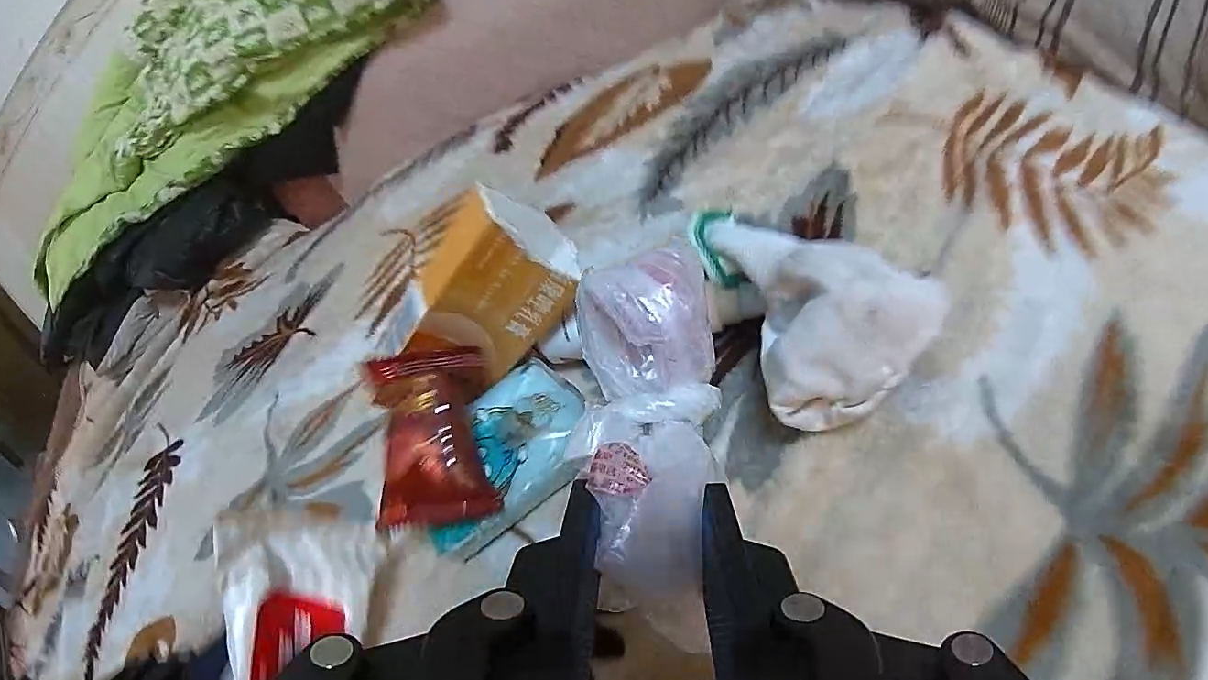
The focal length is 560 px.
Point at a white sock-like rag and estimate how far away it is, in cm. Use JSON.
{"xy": [836, 333], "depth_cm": 15.8}
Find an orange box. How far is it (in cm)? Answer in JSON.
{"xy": [496, 288], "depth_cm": 20.0}
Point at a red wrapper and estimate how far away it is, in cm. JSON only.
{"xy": [429, 442], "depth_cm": 19.1}
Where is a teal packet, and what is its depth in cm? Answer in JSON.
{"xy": [524, 442], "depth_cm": 20.4}
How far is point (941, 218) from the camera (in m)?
0.219
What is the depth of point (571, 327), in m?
0.230
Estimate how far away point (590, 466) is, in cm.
12.1
